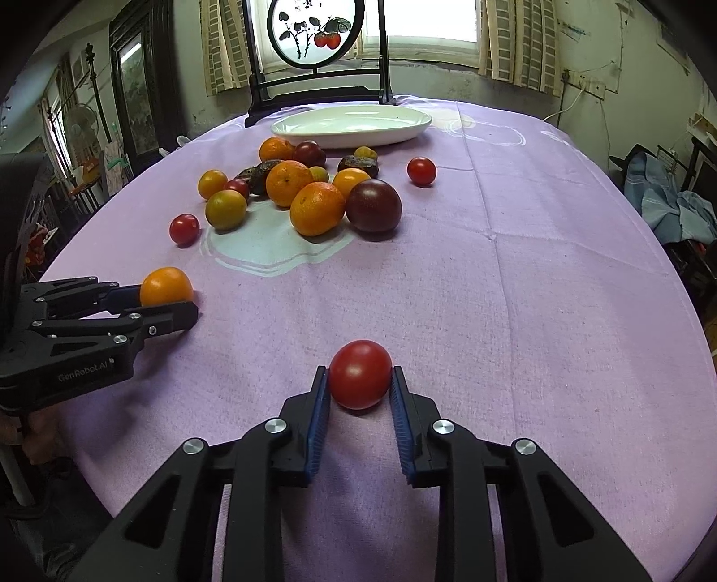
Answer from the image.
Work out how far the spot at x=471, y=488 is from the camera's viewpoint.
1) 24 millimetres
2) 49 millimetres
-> 2
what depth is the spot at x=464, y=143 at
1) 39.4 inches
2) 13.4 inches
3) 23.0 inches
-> 2
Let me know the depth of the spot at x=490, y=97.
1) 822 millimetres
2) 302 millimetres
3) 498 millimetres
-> 1
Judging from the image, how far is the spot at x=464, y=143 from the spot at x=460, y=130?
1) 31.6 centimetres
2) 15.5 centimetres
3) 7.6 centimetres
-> 3
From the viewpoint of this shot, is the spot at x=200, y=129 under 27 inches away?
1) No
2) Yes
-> 1
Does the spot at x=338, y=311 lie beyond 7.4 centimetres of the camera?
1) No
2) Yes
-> 2
